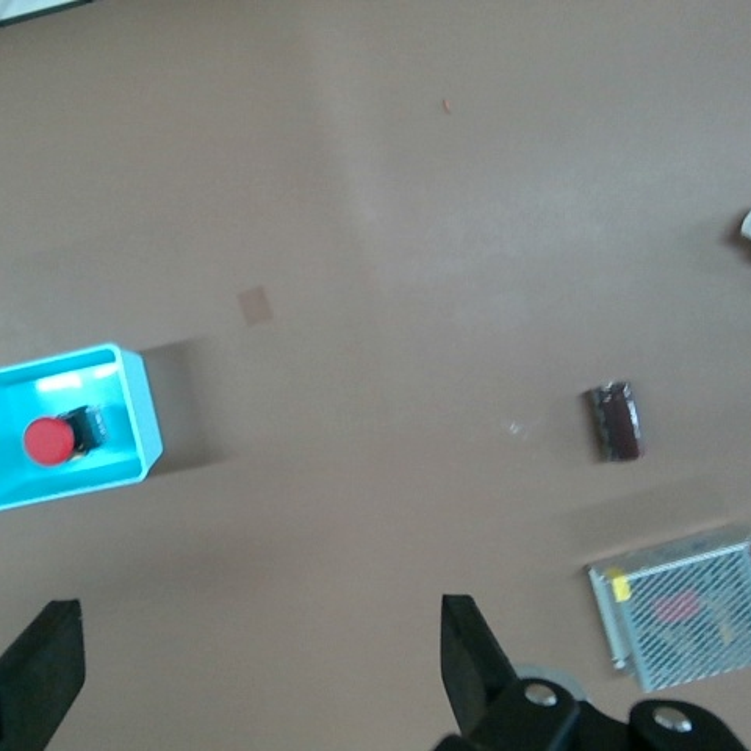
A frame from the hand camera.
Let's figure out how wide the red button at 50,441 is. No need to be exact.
Somewhere near 4 centimeters.
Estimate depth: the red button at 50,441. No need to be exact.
46 centimeters from the camera.
